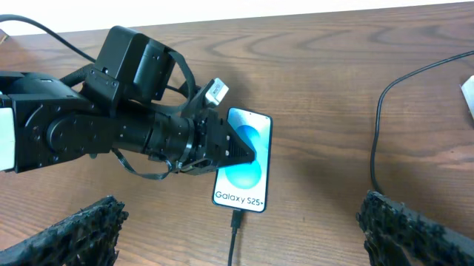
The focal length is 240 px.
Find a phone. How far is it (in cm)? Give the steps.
Pixel: (241, 185)
Opposite edges: (237, 208), (255, 113)
Apparent span = sqrt((255 - 237)^2 + (208 - 113)^2) = 97 px
True span ≈ 15.1 cm
Distance = focal length * true span / apparent span = 240 * 15.1 / 97 = 37.4 cm
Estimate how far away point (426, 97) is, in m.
0.367
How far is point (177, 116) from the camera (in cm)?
28.2
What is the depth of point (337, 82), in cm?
41.7
